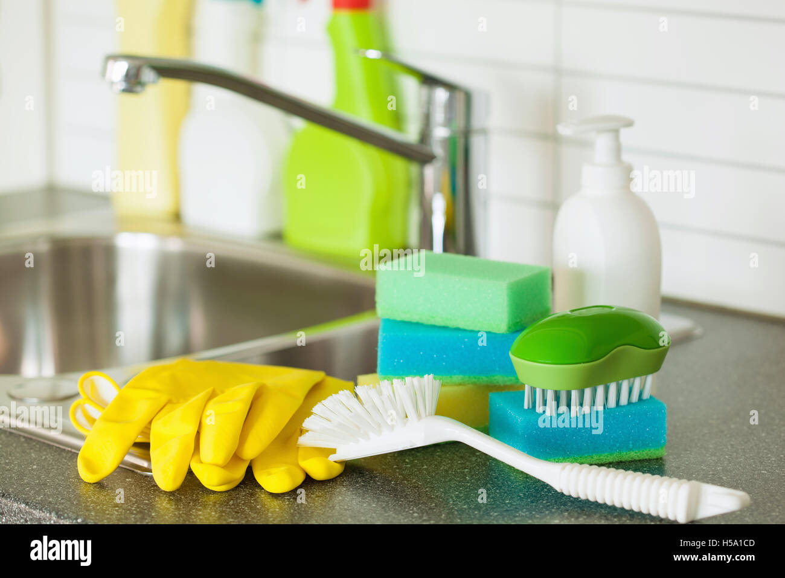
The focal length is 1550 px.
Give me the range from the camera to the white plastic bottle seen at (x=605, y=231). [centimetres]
92.7 cm
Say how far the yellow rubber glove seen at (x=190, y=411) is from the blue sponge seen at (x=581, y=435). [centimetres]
21.6 cm
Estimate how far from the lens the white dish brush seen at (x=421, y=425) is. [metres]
0.835 m
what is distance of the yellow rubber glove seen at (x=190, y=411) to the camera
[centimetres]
85.5 cm
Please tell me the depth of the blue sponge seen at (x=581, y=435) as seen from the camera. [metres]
0.858 m
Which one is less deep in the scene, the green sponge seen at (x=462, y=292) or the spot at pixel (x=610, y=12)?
The green sponge seen at (x=462, y=292)
